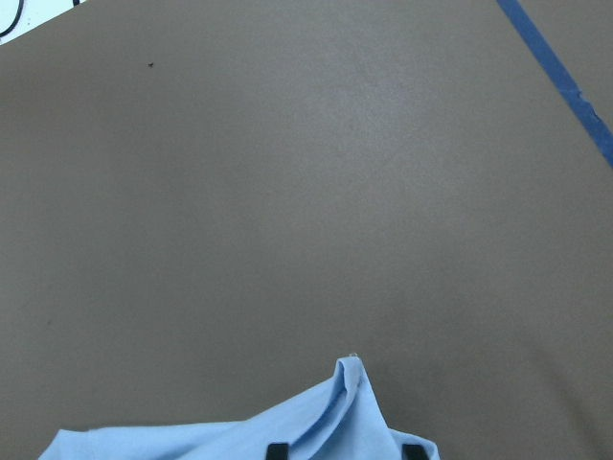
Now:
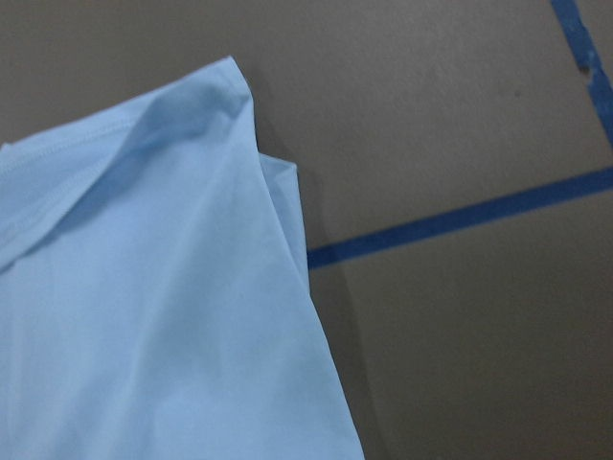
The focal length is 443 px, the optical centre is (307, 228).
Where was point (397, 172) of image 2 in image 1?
[548, 442]
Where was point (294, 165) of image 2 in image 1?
[433, 443]
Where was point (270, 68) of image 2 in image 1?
[374, 323]
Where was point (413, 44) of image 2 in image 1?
[528, 291]
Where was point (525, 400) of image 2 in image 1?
out of view
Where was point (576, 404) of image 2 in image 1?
out of view
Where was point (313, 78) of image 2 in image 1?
[426, 333]
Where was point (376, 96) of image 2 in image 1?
[503, 352]
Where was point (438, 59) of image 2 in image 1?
[560, 307]
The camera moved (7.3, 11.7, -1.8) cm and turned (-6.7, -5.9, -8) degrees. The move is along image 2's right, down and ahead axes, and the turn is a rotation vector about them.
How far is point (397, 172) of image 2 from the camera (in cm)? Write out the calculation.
In image 1: (548, 442)
Lens distortion: small
Corrected for the turn = (548, 442) rotated by (6.7, 5.9, 8) degrees = (566, 426)
Parallax in y = 426 - 172 = 254 px
Pixels from centre = 426 - 228 = 198 px
Depth = (focal length * move down - pixels from centre * move ahead) / parallax = (443 * 11.7 - 198 * (-1.8)) / 254 = (5183.1 - (-356.4)) / 254 = 5539.5 / 254 = 21.8 cm
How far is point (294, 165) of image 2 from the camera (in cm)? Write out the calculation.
In image 1: (433, 443)
Lens distortion: small
Corrected for the turn = (433, 443) rotated by (6.7, 5.9, 8) degrees = (449, 406)
Parallax in y = 406 - 165 = 241 px
Pixels from centre = 406 - 228 = 178 px
Depth = (focal length * move down - pixels from centre * move ahead) / parallax = (443 * 11.7 - 178 * (-1.8)) / 241 = (5183.1 - (-320.4)) / 241 = 5503.5 / 241 = 22.8 cm
